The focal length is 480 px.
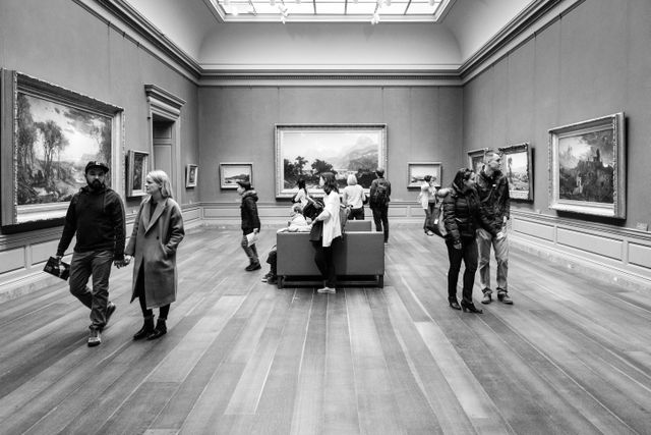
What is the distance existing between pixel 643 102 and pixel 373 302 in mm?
5354

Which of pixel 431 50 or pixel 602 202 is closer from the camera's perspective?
pixel 602 202

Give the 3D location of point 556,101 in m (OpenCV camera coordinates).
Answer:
(5.08, -2.55, 10.46)

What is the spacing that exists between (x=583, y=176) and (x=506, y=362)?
6.12 metres

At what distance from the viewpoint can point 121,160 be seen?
10695 mm

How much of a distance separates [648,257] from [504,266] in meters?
2.43

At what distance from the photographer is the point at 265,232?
1697cm

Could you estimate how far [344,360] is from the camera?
474 cm

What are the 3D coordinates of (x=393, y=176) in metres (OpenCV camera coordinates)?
(2.58, -1.55, 18.20)

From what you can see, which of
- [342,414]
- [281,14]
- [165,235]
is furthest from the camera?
[281,14]

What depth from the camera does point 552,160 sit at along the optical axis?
10555 millimetres

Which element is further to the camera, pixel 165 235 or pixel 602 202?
pixel 602 202

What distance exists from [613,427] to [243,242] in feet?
23.8

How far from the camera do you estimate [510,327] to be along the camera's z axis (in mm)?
5809

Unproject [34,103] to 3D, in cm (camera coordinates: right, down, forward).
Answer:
(-467, -183, 764)

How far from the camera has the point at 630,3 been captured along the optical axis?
25.9ft

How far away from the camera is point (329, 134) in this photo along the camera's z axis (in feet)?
59.5

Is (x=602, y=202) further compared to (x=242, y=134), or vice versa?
(x=242, y=134)

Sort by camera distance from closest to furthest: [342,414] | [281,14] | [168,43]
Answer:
1. [342,414]
2. [168,43]
3. [281,14]

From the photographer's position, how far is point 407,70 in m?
17.8

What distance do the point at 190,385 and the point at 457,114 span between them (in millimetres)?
16201

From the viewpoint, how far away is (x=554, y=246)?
10586 millimetres

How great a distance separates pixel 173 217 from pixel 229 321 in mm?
1640
